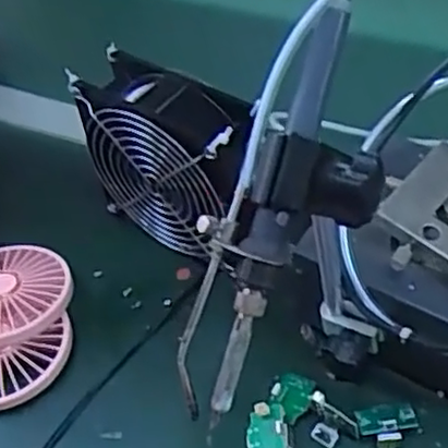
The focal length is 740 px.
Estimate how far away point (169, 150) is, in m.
0.453
